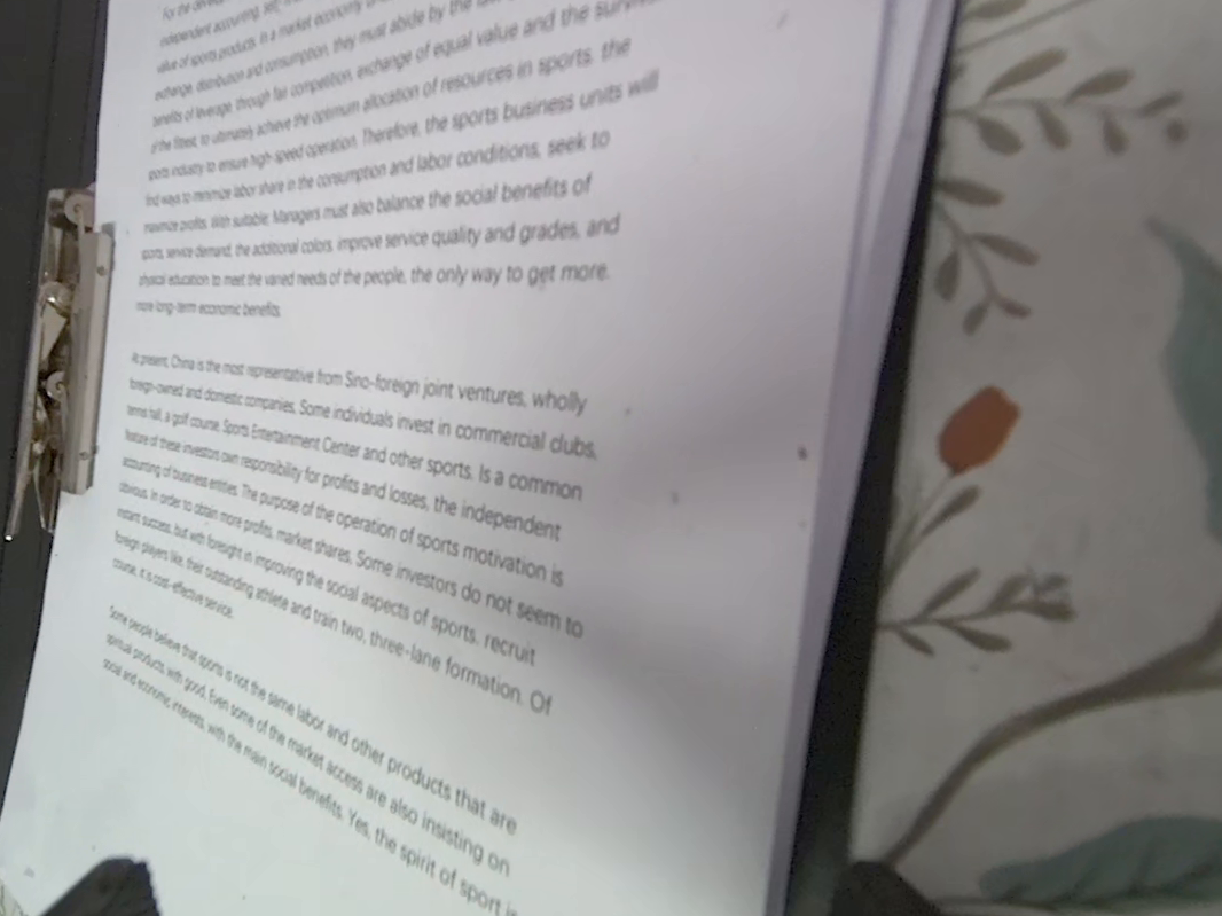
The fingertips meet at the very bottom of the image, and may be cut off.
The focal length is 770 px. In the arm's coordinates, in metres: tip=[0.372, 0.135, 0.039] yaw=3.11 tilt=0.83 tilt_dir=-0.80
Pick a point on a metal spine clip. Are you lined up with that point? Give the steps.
Metal spine clip: pixel (56, 441)
Going straight down, the gripper lands at: (612, 830)
Gap right in the picture ≈ -0.180 m
Gap up in the picture ≈ 0.068 m
Picture right, in the arm's axes = (cos(yaw), sin(yaw)) = (cos(3.11), sin(3.11)) = (-1.000, 0.032)
Picture up, in the arm's axes = (-sin(yaw), cos(yaw)) = (-0.032, -1.000)
Move = gap right × picture right + gap up × picture up = -0.180 × (-1.000, 0.032) + 0.068 × (-0.032, -1.000) = (0.178, -0.074) m
Goal = tip + move = (0.372, 0.135) + (0.178, -0.074) = (0.550, 0.061) m
Distance to move = √(0.178² + (-0.074)²) = 0.193 m
Lined up (within 0.02 m)? 0.193 ≥ 0.02, so no
